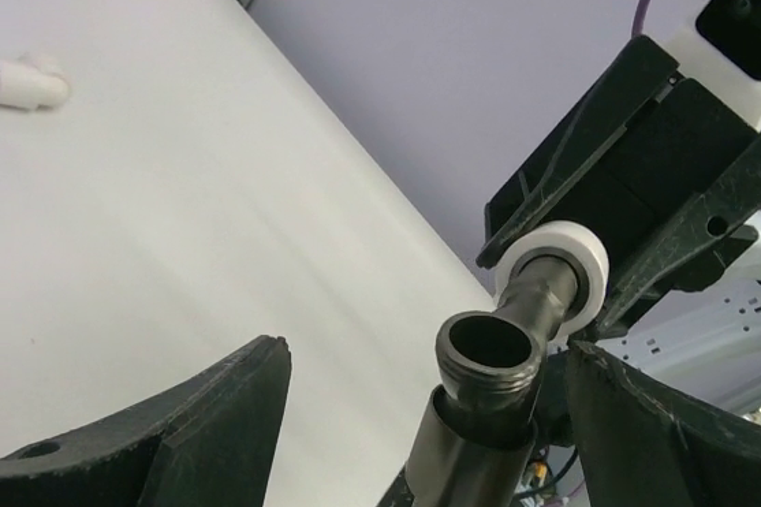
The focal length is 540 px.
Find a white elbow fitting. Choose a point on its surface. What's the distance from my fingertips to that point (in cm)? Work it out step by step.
Where the fingertips would meet: at (426, 349), depth ≈ 14.9 cm
White elbow fitting: at (34, 82), depth ≈ 43.0 cm
Forward = object depth − fingertip depth = 43.0 − 14.9 = 28.1 cm
Right of the fingertips ≈ -32.4 cm
Down from the fingertips ≈ -18.1 cm
Straight-line distance = √(forward² + right² + down²) = √(28.1² + (-32.4)² + (-18.1)²) = 46.6 cm
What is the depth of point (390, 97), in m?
0.864
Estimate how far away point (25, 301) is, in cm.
35.6
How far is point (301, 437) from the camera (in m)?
0.447
